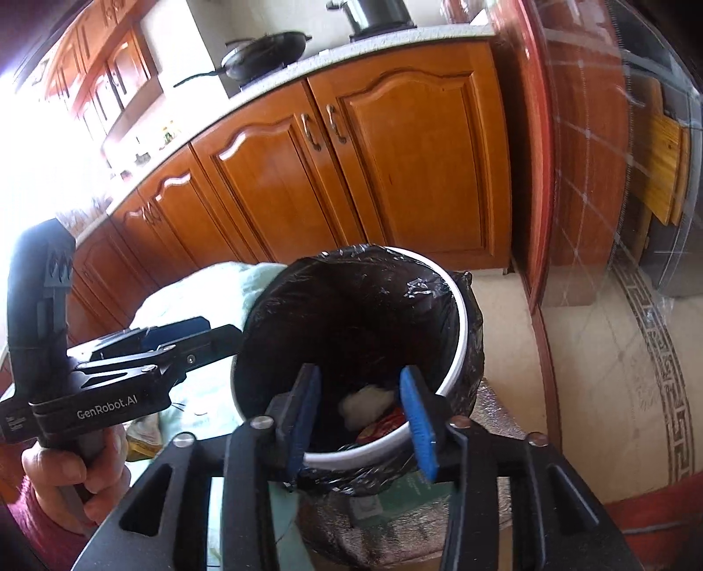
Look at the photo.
Operator: i need the depth for the point at <418, 225>
No need to be exact.
Robot: Seen from the camera, the point at <418, 225> lies at a depth of 767 mm.
Operator: The point at <271, 336> vs the point at <435, 137>, which is nearer the lens?
Robot: Looking at the point at <271, 336> and the point at <435, 137>, what sits nearer the lens is the point at <271, 336>.
Operator: How far does the point at <435, 137> sit from the point at <418, 225>? No need to be exact.
Robot: The actual distance between the point at <418, 225> and the point at <435, 137> is close to 275 mm.
Operator: What's the range from the camera to the point at <175, 406>? No need to be exact.
Robot: The picture puts the point at <175, 406> at a depth of 237 mm.
